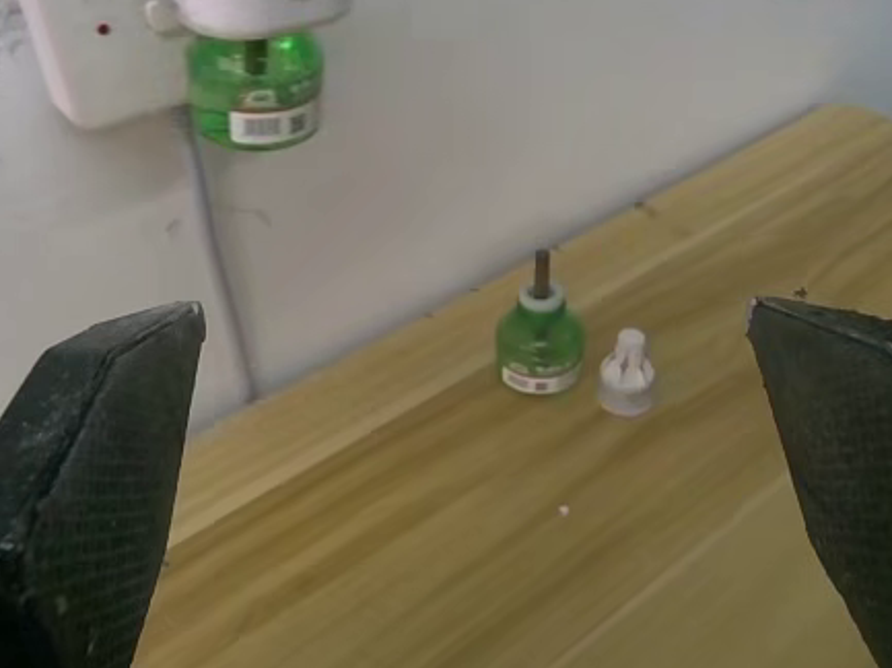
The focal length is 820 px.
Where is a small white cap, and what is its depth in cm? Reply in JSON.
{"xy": [625, 372], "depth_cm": 39.4}
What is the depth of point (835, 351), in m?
0.08
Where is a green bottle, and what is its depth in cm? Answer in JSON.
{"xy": [542, 335], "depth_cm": 41.0}
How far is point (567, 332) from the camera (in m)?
0.41
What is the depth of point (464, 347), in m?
0.44
